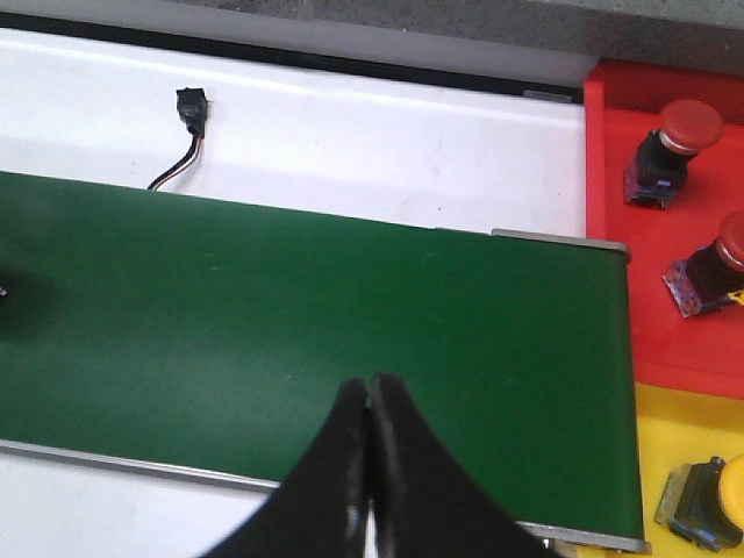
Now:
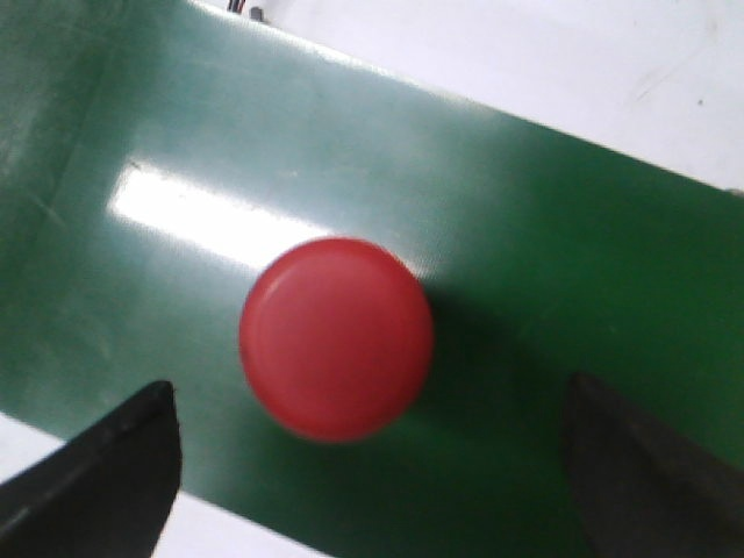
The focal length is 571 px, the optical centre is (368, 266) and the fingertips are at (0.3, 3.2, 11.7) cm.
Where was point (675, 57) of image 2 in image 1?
[420, 188]
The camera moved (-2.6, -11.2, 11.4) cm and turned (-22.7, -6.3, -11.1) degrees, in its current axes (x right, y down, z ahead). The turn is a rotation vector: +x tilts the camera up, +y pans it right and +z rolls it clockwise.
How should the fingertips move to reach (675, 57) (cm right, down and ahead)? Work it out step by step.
Match in image 1: (420, 188)
Lens distortion: small
Without the rotation = (420, 188) rotated by (22.7, 6.3, 11.1) degrees = (538, -52)
Disparity in x = 538 − 675 = -137 px
Pixels from centre = 538 − 368 = 170 px
Depth = (focal length × move right − pixels from centre × move ahead) / disparity = (571 × (-2.6) − 170 × 11.4) / (-137) = (-1484.6 − 1938) / (-137) = -3422.6 / (-137) = 25.0 cm
Right of the camera ≈ 13.3 cm
Down from the camera ≈ -9.0 cm
From the fingertips = (right, down, depth) − fingertips = (13.3, -9.0, 25.0) − (0.3, 3.2, 11.7) = (13.0, -12.2, 13.3) cm
Would the fingertips close on that exact spot? no
